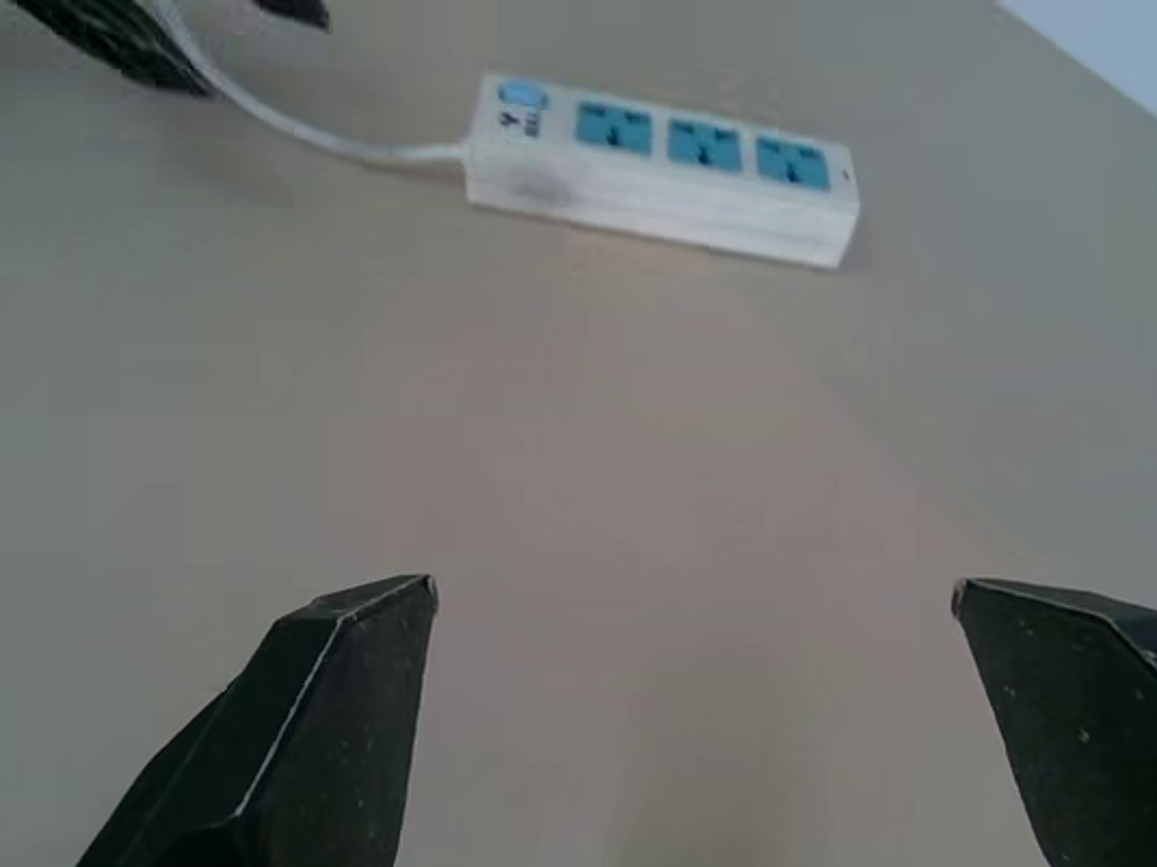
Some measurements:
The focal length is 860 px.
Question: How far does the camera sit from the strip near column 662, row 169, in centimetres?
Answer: 37.8

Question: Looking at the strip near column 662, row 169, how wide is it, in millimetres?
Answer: 61

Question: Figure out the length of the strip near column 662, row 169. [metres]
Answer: 0.179

